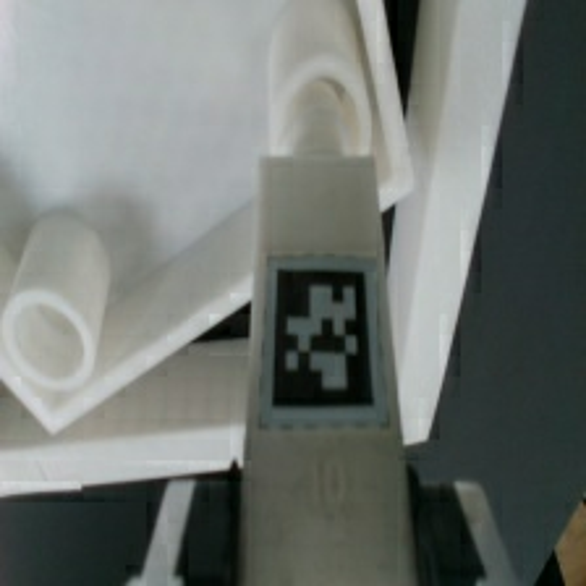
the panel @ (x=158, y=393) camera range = 20 cm
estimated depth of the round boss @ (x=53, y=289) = 14 cm
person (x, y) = not in this picture
